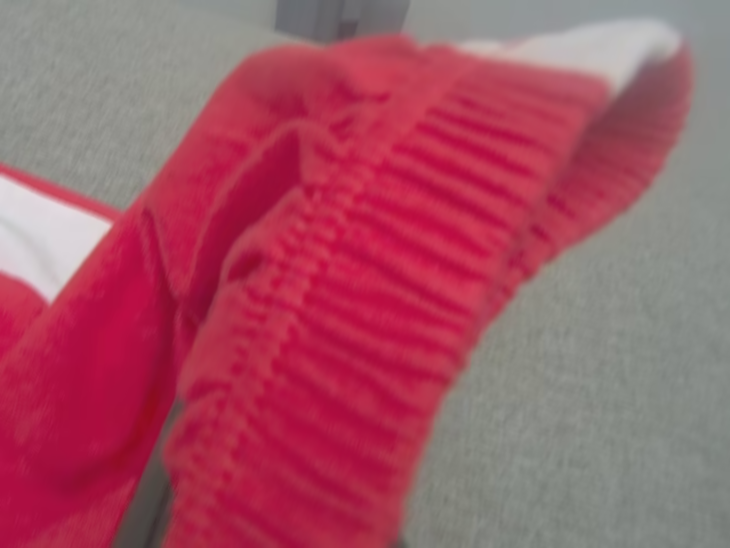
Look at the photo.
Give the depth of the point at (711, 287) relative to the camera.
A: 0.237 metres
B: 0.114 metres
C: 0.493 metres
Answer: A
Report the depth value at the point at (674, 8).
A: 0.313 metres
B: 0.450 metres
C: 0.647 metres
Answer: B
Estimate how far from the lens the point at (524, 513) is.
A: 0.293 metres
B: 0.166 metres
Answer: B
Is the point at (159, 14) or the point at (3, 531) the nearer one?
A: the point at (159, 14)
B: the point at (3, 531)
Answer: B
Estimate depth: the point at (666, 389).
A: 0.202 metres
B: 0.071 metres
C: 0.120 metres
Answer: A
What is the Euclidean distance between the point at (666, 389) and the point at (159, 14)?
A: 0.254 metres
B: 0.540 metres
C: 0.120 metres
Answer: A
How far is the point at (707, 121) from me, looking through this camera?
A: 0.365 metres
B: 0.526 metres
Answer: B
